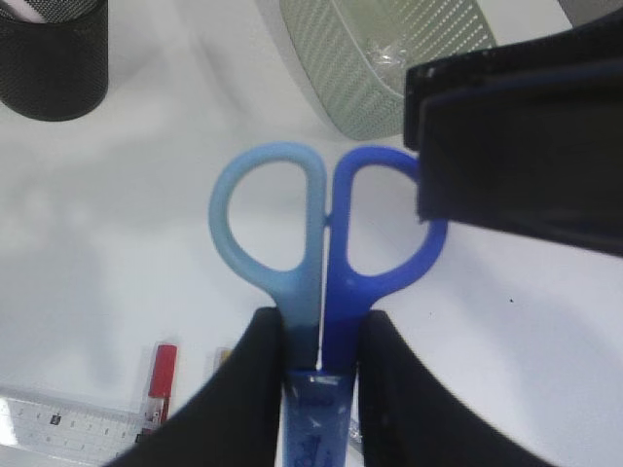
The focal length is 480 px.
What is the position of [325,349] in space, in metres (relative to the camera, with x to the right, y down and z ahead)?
(0.003, 0.030, 0.109)

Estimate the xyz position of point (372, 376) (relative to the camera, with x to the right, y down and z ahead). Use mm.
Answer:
(12, 30, 92)

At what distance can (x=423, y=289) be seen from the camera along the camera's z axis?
1.342 feet

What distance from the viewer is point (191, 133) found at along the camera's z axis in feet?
1.249

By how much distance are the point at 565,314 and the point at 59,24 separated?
0.468m

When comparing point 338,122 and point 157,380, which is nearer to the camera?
point 157,380

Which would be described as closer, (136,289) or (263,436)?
(263,436)

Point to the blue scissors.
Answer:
[327,233]

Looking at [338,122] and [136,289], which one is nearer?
[136,289]

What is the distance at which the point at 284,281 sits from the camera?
10.6 cm

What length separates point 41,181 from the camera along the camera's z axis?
0.328 metres

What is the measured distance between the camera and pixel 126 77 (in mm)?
378

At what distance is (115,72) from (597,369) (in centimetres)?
49.3

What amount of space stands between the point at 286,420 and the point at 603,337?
1.501ft

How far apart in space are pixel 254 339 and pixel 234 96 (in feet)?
1.105

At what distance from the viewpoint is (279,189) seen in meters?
0.392

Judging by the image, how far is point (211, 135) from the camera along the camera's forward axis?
387 mm

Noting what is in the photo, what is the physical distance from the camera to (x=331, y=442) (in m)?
0.116
